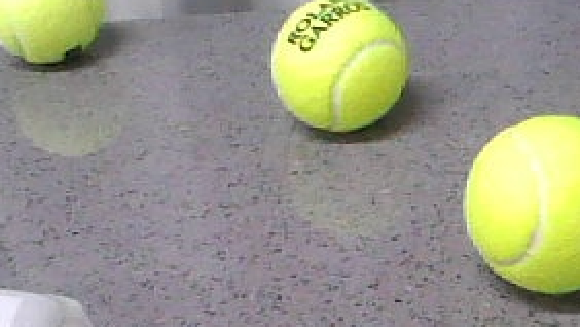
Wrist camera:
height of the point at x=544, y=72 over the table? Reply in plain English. Its height is 0.0 inches.
